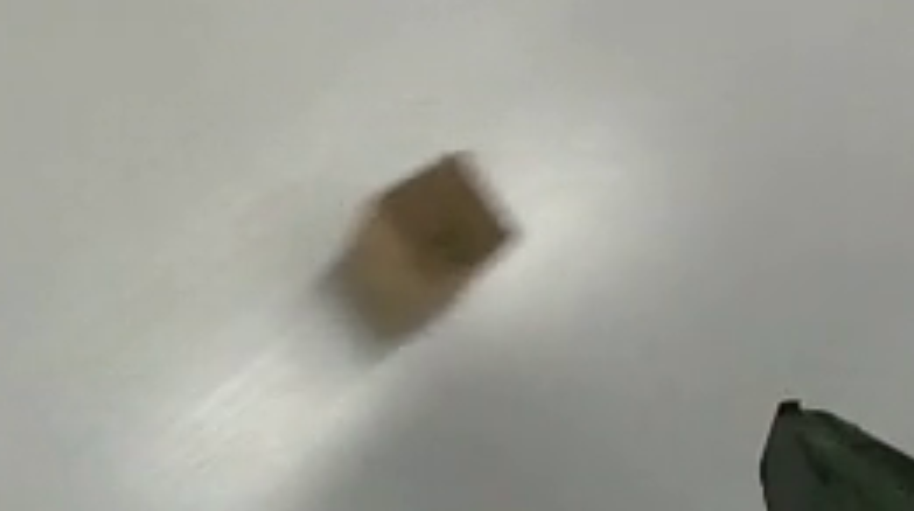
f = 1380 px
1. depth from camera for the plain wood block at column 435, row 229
approximately 36.4cm
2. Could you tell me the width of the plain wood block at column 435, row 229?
approximately 3.6cm
